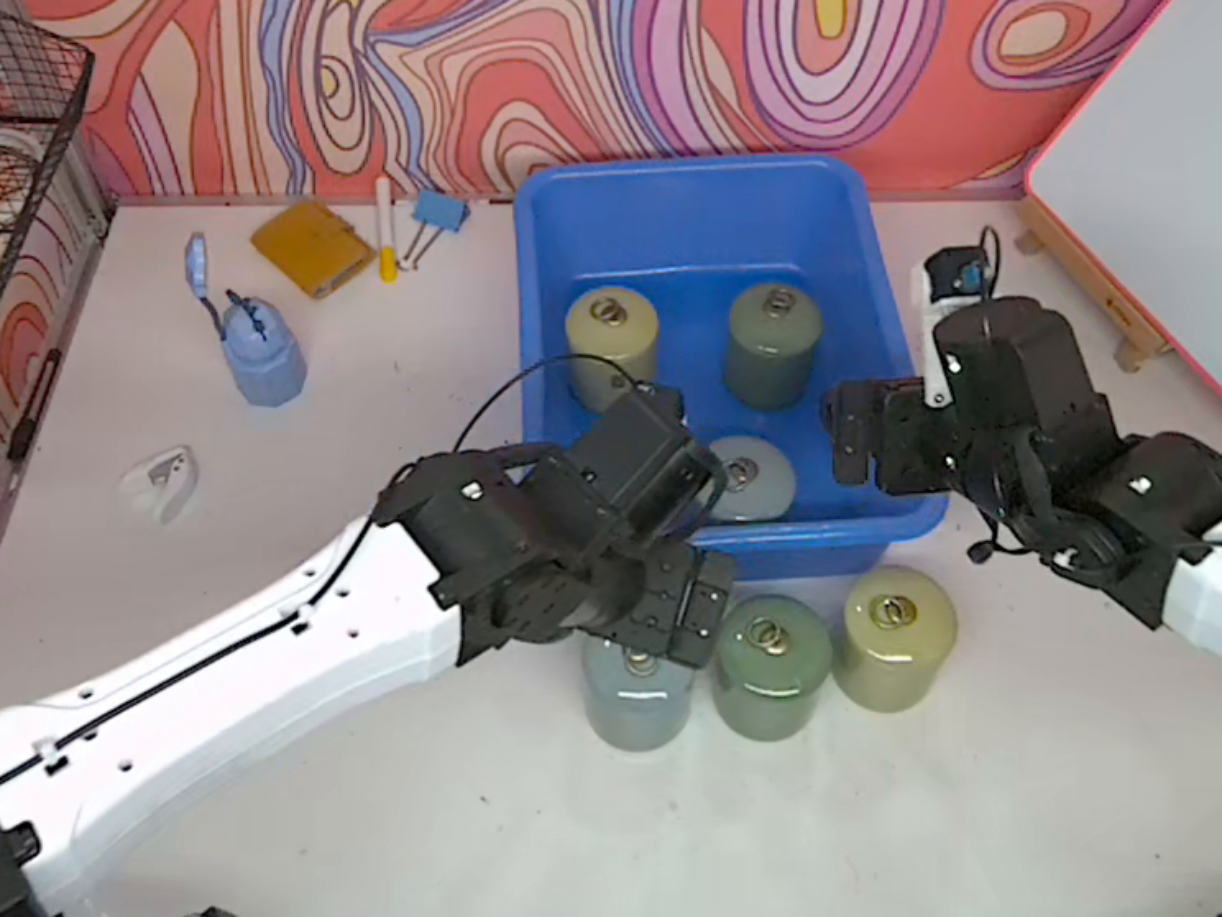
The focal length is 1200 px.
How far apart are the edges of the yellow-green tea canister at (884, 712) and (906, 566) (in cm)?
11.8
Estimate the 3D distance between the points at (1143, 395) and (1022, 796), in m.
0.395
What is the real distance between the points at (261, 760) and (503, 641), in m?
0.111
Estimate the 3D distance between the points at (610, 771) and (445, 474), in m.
0.425
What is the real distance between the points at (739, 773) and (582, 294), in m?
0.401
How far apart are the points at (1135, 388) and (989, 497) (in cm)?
51.7
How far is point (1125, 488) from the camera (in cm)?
56.3
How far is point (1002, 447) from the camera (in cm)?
61.9
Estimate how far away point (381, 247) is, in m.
1.180
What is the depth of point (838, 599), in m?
0.860
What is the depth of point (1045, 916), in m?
0.822
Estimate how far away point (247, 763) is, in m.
0.461
